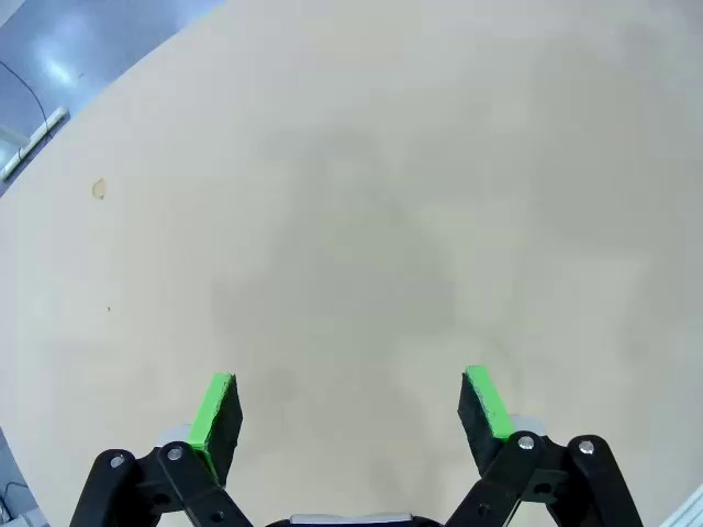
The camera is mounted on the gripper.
the spot at pixel [645, 357] observed depth	9 inches
lens-to-worktop at [352, 275] distance	10 inches
camera range to the spot at pixel [219, 184]	11 inches
the spot at pixel [632, 199] depth value	9 inches
